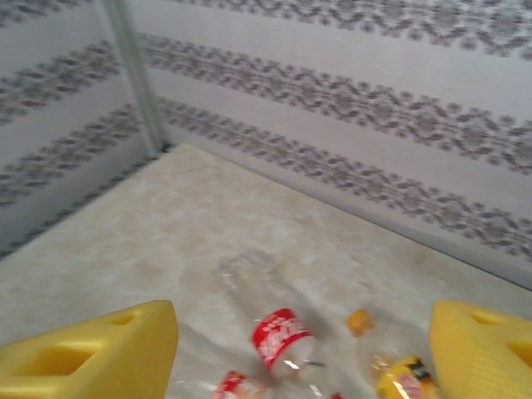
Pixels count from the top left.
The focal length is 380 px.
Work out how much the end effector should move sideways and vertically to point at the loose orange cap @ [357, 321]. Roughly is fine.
Adjust 66 mm right and 281 mm down.

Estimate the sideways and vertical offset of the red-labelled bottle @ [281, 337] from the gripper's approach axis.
It's 23 mm left and 273 mm down in the gripper's frame.

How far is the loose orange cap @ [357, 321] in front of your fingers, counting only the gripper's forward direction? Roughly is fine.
262 mm or so.

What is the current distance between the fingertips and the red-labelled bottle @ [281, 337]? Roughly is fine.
359 mm in a straight line.

